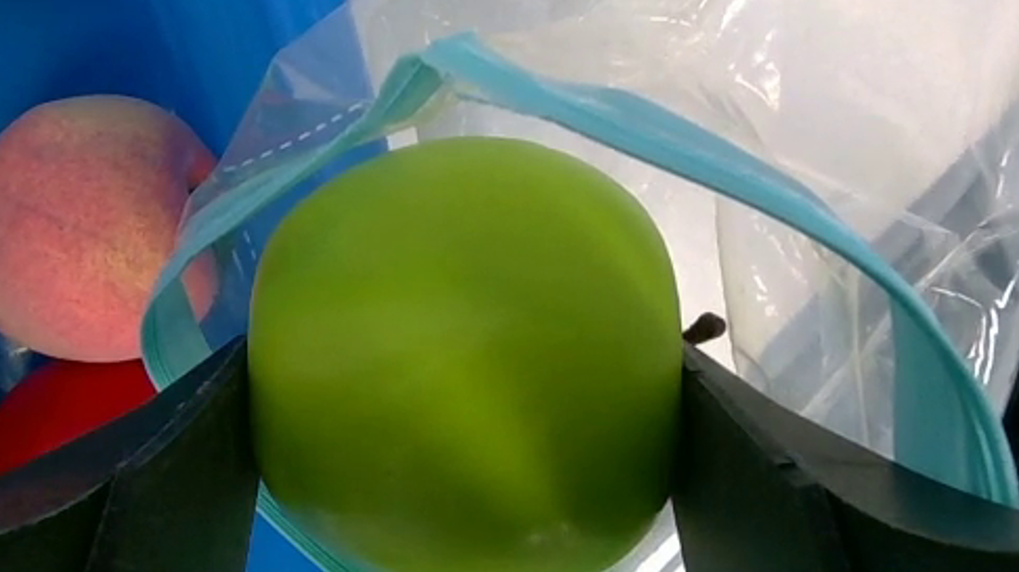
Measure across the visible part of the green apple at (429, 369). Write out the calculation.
Real span ≈ 6.5 cm
Edge pixels: (250, 369), (680, 369)
Span in the image = 680 − 250 = 430 px
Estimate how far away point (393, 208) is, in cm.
12.0
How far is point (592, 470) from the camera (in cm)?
11.5
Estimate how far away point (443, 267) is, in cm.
11.4
